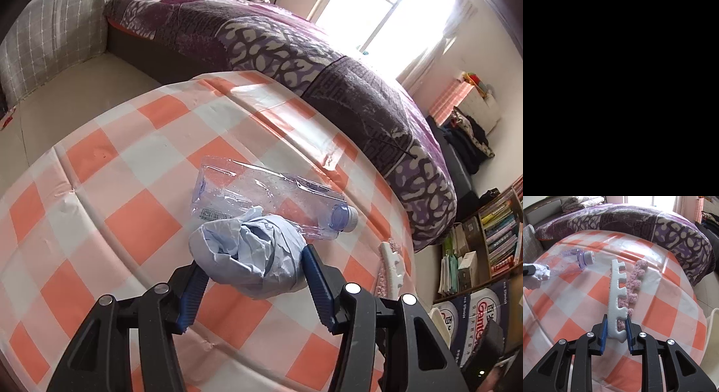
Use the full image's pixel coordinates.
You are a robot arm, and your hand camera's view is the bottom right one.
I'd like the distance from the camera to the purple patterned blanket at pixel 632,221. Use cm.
Estimated at 30.4 cm.
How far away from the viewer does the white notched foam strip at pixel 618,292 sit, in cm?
Around 12.2 cm.
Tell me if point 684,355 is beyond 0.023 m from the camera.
yes
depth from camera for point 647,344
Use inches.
That's 2.5 in.
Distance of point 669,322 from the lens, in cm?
Its depth is about 14.1 cm.
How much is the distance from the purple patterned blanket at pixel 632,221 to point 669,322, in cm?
Approximately 39.1 cm.
